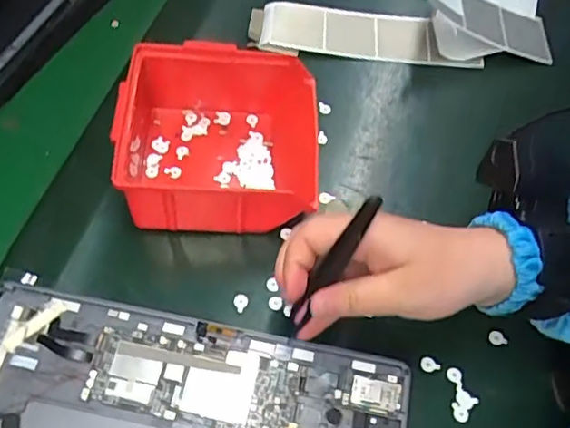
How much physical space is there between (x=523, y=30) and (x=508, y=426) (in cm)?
35.1

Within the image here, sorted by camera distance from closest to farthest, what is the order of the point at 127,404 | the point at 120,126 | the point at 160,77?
1. the point at 127,404
2. the point at 120,126
3. the point at 160,77

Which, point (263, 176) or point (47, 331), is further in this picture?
point (263, 176)

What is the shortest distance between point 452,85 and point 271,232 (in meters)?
0.223

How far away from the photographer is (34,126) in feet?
1.538

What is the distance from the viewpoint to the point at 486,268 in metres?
0.318

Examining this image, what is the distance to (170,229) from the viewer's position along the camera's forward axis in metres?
0.422

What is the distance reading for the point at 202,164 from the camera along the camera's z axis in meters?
0.447

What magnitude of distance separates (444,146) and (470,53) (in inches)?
3.67

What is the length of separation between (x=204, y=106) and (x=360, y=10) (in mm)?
178

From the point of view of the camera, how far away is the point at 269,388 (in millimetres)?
350

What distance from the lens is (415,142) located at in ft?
1.553

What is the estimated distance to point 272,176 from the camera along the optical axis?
447 mm

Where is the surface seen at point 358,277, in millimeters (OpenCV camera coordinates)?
(39, 35, 324)

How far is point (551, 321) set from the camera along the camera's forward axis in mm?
352

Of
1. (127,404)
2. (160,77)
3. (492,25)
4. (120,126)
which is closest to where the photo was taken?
(127,404)

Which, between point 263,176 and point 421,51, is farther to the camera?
point 421,51

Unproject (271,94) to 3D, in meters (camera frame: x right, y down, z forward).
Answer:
(-0.010, -0.090, 0.454)

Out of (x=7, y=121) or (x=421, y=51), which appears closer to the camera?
(x=7, y=121)

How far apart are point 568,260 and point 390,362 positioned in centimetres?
11.6

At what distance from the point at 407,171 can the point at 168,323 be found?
21.5 centimetres

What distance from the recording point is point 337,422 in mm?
343

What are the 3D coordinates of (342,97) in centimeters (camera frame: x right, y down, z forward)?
(4.7, -9.5, 48.8)
